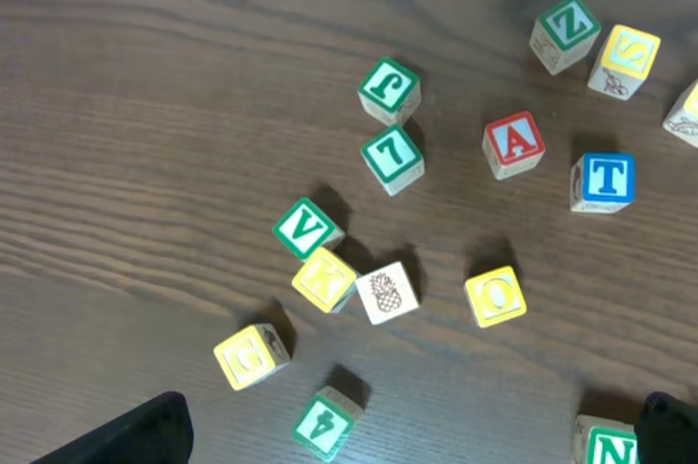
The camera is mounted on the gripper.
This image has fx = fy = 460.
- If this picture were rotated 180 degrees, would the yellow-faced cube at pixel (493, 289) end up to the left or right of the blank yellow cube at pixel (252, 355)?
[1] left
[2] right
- 1
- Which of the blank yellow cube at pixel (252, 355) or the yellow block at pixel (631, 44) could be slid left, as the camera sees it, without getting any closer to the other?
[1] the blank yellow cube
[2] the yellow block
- 1
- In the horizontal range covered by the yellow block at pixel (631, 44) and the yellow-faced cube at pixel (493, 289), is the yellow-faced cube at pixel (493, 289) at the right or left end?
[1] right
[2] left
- 2
